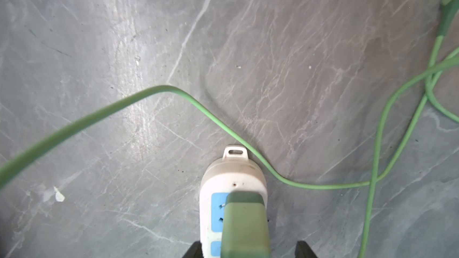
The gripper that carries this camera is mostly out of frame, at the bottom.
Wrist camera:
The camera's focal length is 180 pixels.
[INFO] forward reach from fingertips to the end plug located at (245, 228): 1.2 cm
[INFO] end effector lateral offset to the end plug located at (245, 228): left: 0.3 cm
